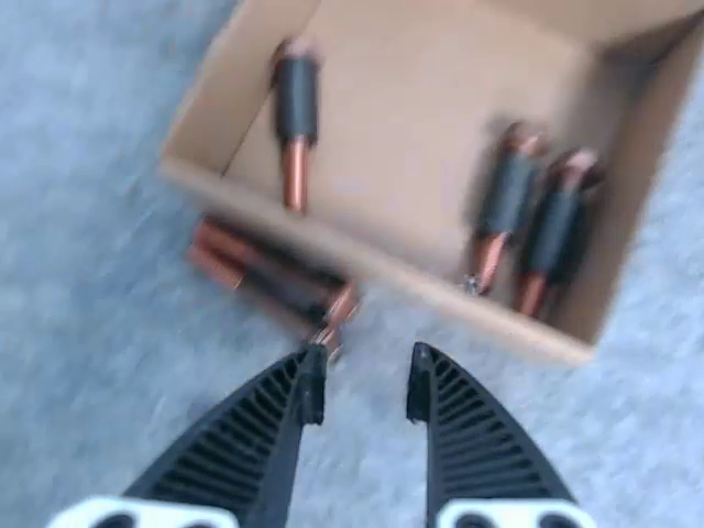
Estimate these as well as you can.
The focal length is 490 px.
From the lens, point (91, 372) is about 0.200 m away.
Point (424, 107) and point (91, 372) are 0.178 m apart.
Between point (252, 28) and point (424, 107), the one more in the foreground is point (252, 28).
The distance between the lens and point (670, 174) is 0.219 m.
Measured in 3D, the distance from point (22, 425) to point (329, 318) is 0.128 m.
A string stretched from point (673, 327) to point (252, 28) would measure 0.206 m.
